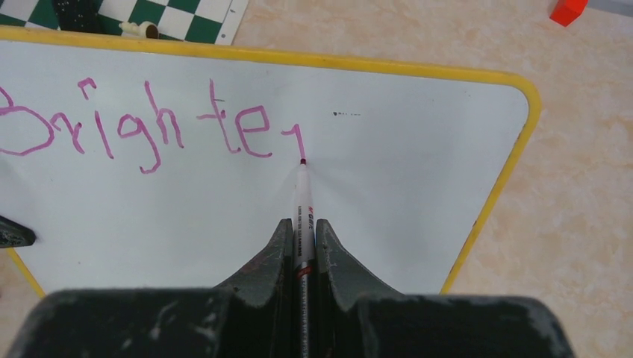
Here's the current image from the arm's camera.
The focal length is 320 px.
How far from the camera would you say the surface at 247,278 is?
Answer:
Roughly 7.8 cm.
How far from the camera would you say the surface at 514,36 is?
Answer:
Roughly 41.4 cm.
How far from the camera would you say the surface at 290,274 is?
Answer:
Roughly 8.2 cm.
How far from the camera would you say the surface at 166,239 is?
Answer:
Roughly 23.5 cm.
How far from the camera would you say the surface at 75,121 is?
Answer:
Roughly 18.2 cm.
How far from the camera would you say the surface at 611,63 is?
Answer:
Roughly 41.4 cm.
